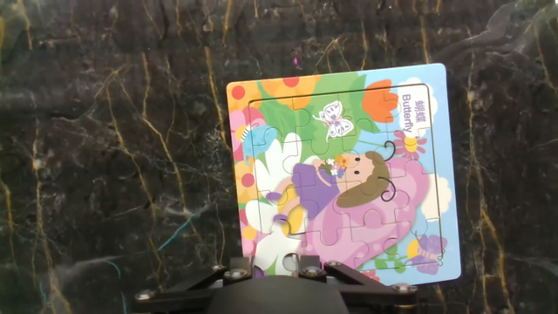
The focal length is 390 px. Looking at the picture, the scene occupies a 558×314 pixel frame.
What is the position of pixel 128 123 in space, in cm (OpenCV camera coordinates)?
(-10.0, -2.0, 25.9)

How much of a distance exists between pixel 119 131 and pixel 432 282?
0.768 feet

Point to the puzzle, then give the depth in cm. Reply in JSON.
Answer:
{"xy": [350, 174], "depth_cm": 26.6}

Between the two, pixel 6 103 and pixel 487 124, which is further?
pixel 487 124

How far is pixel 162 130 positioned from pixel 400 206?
168 mm

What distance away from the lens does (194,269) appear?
264 mm

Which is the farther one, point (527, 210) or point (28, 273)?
point (527, 210)

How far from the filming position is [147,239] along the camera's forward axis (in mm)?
262

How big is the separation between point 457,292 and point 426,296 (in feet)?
0.07

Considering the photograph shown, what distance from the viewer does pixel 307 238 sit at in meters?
0.27

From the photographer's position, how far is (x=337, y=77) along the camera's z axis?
26.3 cm

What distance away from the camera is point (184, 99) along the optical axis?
26.0 centimetres

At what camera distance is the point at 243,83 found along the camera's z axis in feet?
0.85

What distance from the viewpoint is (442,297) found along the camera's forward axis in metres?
0.28

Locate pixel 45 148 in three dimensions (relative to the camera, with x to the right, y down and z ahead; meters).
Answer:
(-0.152, -0.003, 0.256)

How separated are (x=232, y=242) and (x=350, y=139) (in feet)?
0.35

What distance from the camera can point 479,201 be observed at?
10.84 inches
